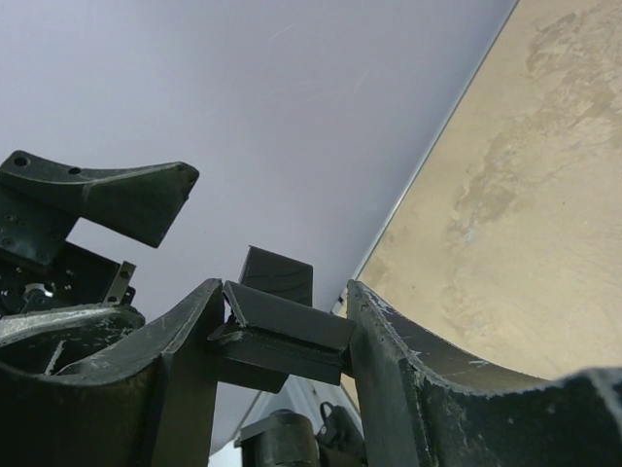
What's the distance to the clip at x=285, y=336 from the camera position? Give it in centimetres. Looks like 12 cm.
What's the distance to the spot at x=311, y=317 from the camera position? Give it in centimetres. Looks like 12 cm.
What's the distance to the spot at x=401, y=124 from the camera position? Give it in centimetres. Looks like 67 cm.
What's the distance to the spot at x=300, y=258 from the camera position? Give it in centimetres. Looks like 69 cm.
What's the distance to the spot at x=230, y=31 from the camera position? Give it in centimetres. Looks like 56 cm.
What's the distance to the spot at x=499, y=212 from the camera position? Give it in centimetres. Looks like 48 cm.
